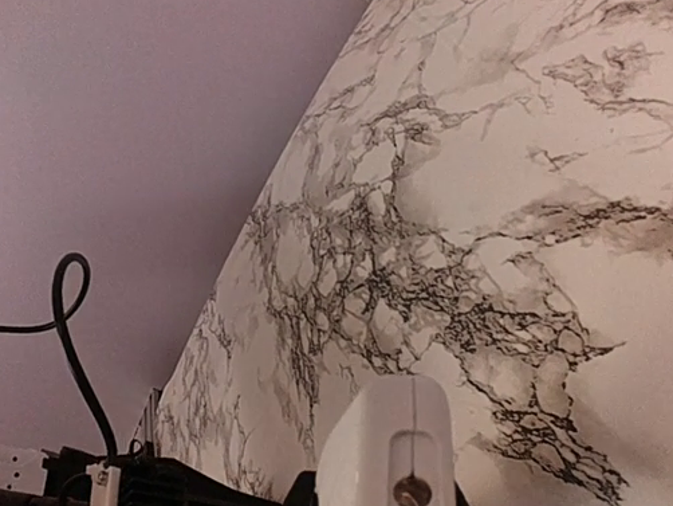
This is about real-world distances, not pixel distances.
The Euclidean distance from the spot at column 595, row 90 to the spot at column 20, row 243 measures 687 millimetres.
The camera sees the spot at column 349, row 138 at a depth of 422 millimetres.
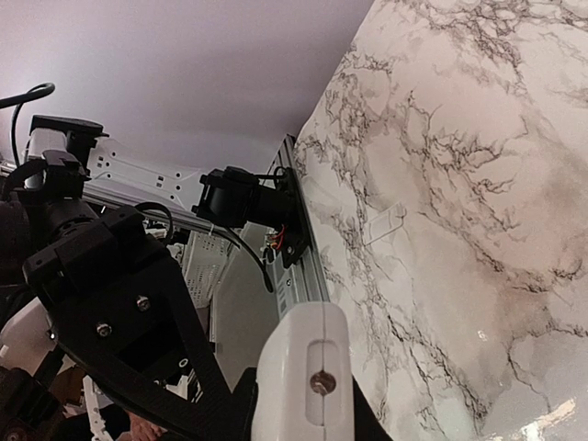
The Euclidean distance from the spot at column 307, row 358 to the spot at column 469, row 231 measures 191 millimetres.
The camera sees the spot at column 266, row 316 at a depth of 504 millimetres.
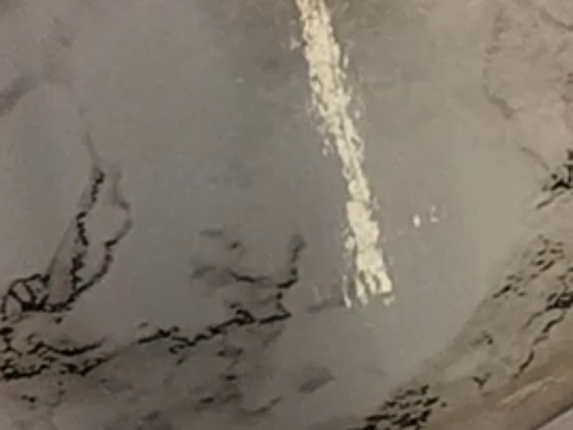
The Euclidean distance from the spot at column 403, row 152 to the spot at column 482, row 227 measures 17 millimetres.
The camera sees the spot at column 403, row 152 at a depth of 107 millimetres.
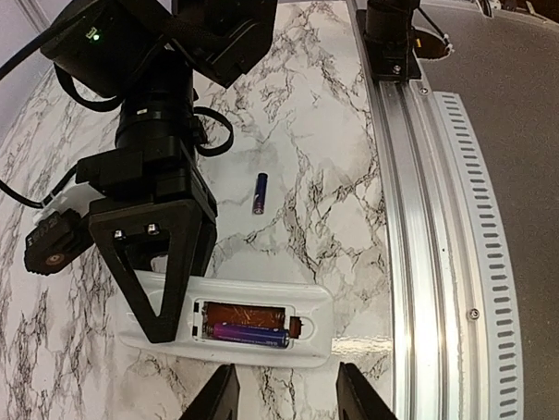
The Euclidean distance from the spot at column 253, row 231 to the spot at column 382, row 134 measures 179 millimetres.
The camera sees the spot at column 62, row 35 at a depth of 126 millimetres.
